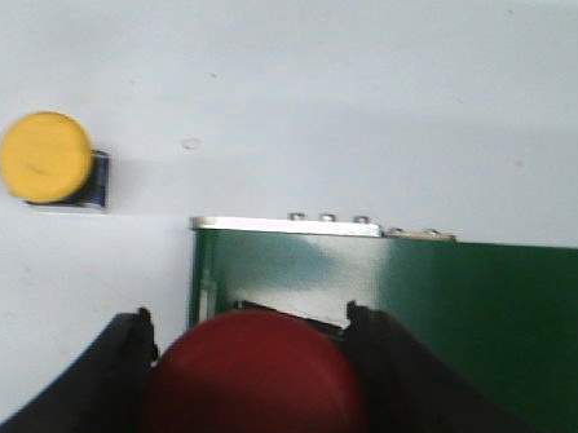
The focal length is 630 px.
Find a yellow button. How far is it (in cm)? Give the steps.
Pixel: (45, 154)
Endpoints: (0, 172), (88, 143)
Size in pixels = √((88 - 0)² + (172 - 143)²) = 93 px
Actual size ≈ 3.7 cm
Distance = focal length × actual size / size in pixels = 630 × 3.7 / 93 = 25.1 cm
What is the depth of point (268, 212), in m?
0.336
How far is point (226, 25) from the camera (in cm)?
35.0
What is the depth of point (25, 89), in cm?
33.6
